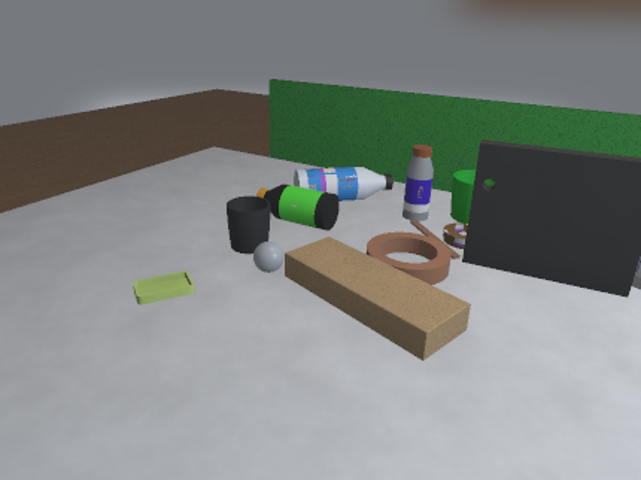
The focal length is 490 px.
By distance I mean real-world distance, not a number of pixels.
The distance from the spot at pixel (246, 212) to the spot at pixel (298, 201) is 0.116 m.
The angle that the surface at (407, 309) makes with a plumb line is 90°.
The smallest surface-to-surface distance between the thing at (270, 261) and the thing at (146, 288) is 0.081 m.
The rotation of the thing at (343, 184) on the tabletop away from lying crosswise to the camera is 13°.
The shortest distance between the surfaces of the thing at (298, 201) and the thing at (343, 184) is 0.023 m.
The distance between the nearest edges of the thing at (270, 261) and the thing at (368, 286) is 0.006 m.
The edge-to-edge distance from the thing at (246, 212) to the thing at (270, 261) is 0.031 m.
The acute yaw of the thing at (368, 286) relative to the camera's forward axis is 44°.
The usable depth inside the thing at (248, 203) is 0.060 m.
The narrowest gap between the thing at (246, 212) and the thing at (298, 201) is 0.053 m.
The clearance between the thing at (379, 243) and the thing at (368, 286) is 0.013 m.
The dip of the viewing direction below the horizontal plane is 26°.
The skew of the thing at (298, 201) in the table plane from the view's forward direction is 63°.
